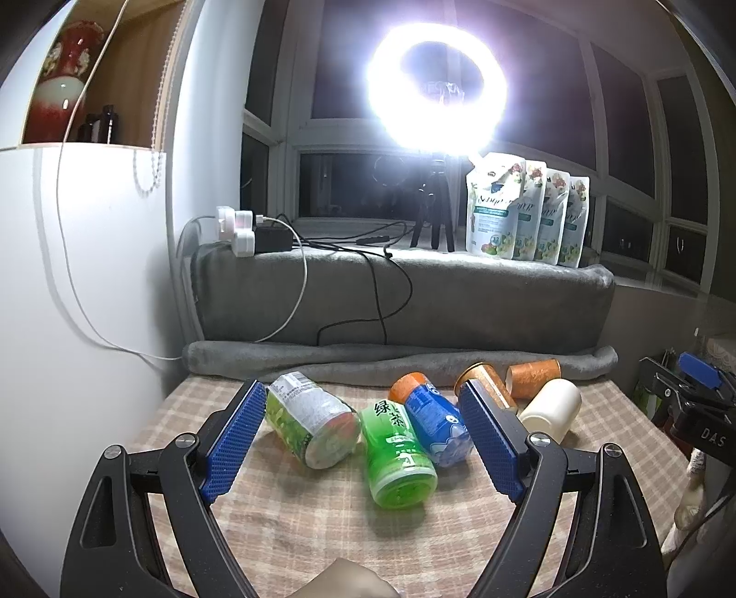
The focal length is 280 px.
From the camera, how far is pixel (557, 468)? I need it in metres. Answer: 0.056 metres
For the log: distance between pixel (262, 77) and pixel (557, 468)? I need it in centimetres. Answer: 124.4 centimetres
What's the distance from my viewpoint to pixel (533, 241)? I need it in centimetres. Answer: 51.7 centimetres
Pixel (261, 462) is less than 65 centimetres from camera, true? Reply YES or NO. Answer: YES
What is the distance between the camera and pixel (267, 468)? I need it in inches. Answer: 10.5 inches
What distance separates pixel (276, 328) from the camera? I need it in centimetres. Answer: 45.6 centimetres
